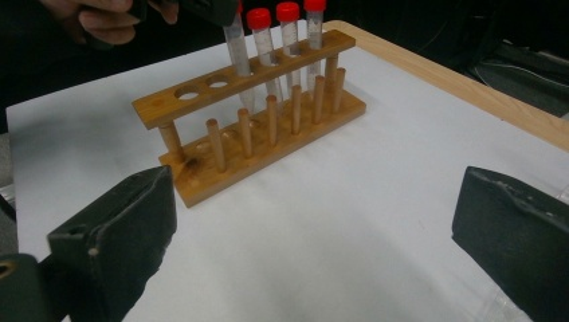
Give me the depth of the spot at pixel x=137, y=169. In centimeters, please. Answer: around 30.9 cm
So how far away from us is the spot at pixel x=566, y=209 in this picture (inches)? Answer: around 2.4 in
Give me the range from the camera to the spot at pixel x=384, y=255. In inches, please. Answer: around 9.4 in
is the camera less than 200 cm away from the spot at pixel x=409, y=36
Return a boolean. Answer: true
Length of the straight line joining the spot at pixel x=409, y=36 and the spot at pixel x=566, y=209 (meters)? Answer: around 1.581 m
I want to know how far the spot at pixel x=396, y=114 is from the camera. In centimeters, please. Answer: around 36.8 cm
